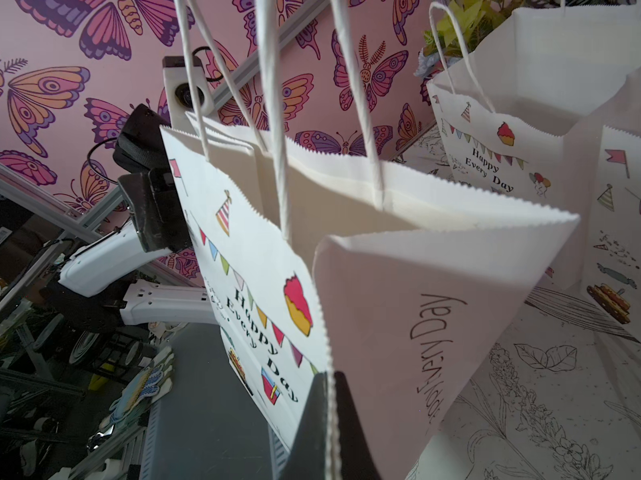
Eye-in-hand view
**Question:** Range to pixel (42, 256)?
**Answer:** About 72.7 cm.

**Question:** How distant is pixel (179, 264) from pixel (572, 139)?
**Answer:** 88.5 cm

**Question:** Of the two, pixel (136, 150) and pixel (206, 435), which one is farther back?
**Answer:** My answer is pixel (206, 435).

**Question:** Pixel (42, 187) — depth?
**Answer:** Looks like 61.9 cm.

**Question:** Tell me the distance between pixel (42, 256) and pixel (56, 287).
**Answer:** It comes to 46.9 cm.

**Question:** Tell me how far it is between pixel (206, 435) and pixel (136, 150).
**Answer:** I'd say 58.6 cm.

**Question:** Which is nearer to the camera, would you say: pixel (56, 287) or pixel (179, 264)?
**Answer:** Closer: pixel (56, 287)

